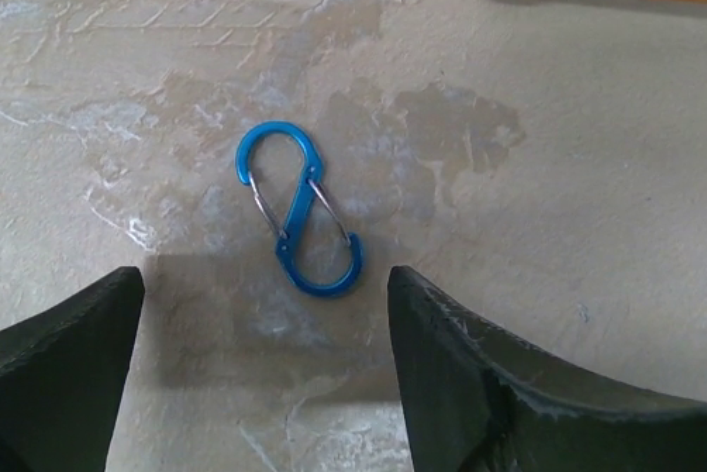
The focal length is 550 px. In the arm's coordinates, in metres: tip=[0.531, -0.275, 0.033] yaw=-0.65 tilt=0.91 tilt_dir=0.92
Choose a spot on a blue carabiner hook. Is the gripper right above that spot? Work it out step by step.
Blue carabiner hook: pixel (310, 189)
Where the gripper would land: (265, 276)
Error right in the picture ≈ 0.013 m
Error up in the picture ≈ 0.025 m
Picture right, in the arm's axes = (cos(yaw), sin(yaw)) = (cos(-0.65), sin(-0.65)) = (0.796, -0.605)
Picture up, in the arm's axes = (-sin(yaw), cos(yaw)) = (0.605, 0.796)
Move = error right * picture right + error up * picture up = 0.013 * (0.796, -0.605) + 0.025 * (0.605, 0.796) = (0.025, 0.012) m
Target = tip + move = (0.531, -0.275) + (0.025, 0.012) = (0.556, -0.263) m
Length of the move = sqrt(0.025^2 + 0.012^2) = 0.028 m
Lined up (within 0.02 m)? 0.028 >= 0.02, so no
